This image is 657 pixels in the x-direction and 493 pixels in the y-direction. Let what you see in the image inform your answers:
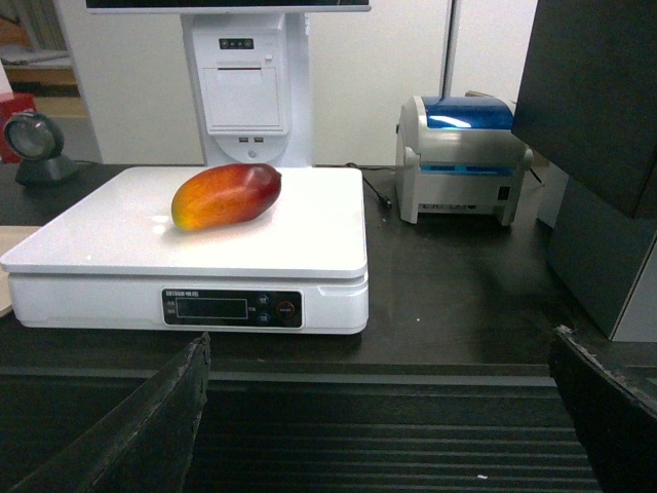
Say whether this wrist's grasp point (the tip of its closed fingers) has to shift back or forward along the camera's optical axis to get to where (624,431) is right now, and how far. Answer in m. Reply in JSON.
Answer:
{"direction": "back", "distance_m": 0.026}

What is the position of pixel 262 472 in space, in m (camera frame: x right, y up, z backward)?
(-0.083, -0.248, -0.468)

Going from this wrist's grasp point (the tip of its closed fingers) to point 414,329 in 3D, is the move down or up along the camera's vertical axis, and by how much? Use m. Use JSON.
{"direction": "down", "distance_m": 0.055}

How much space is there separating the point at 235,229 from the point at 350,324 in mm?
158

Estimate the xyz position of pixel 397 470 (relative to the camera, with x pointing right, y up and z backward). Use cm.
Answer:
(7.0, -24.3, -46.3)

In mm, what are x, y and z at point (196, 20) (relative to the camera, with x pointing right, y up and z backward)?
(-188, 319, -558)

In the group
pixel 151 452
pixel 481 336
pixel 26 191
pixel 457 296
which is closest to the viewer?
pixel 151 452

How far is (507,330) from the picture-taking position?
42.9 centimetres

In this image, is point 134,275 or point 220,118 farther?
point 220,118

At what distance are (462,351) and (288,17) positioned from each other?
1.641ft

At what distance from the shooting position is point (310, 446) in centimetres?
44.7

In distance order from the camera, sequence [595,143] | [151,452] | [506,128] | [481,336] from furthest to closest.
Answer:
[506,128]
[481,336]
[595,143]
[151,452]

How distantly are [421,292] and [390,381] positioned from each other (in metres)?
0.131

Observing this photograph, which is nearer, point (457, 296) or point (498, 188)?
point (457, 296)

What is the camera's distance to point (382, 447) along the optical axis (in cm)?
44.7

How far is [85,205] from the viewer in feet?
1.625

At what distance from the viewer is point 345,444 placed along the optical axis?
444mm

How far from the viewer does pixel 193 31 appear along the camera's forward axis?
56.4cm

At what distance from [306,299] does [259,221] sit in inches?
4.71

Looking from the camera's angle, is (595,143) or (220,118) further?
(220,118)

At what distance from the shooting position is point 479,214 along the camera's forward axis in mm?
664

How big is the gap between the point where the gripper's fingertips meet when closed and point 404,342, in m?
0.326

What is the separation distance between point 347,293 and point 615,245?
0.264m

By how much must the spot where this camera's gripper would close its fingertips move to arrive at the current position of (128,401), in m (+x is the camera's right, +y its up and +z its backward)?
(-0.048, -0.004, 0.024)

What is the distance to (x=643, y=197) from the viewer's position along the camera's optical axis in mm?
279

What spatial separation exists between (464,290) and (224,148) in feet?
1.416

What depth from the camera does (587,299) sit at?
0.449 meters
